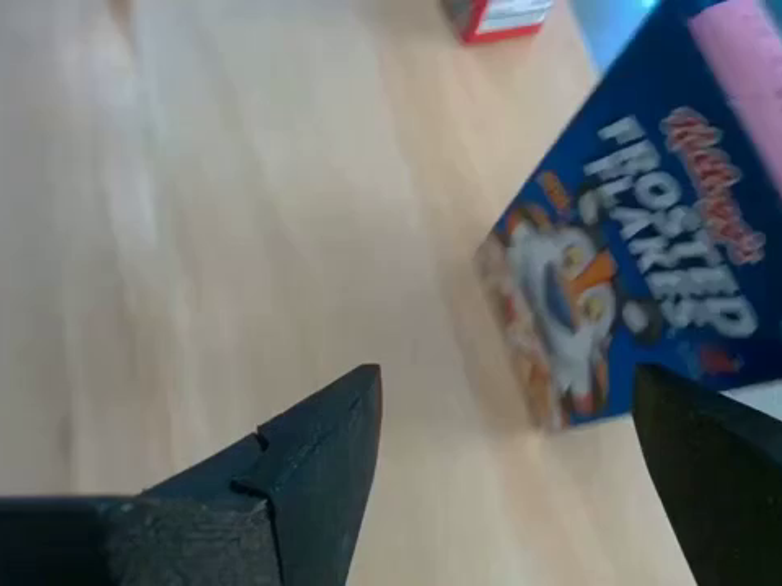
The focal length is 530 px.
<question>I want to touch the blue cereal box at pixel <730, 243>. How should I move, in my own frame, in millimetres?</question>
<answer>38 mm to the right / 31 mm up / 4 mm back</answer>
<question>Quick check: fingertips to the red box at pixel <512, 23>, along the approach axis, how far, in millimetres?</question>
<answer>164 mm</answer>
